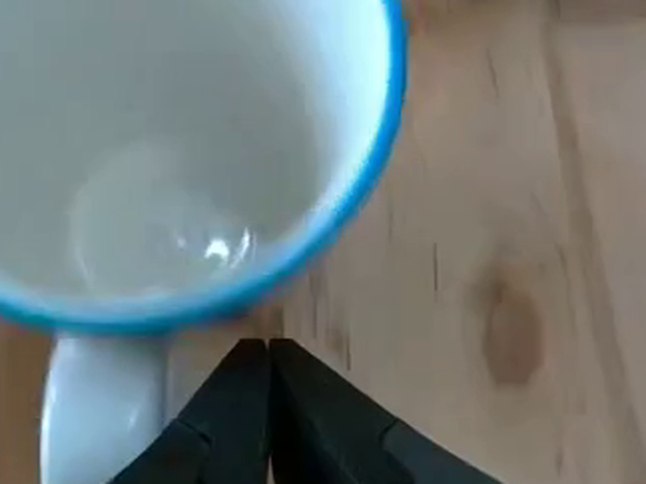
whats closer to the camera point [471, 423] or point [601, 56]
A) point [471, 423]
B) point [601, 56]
A
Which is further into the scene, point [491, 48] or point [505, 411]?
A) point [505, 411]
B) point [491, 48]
B
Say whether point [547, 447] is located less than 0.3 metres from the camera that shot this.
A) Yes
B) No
A
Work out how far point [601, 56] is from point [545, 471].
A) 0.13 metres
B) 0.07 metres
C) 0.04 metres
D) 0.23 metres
A
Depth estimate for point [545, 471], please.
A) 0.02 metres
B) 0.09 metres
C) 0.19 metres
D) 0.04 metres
C
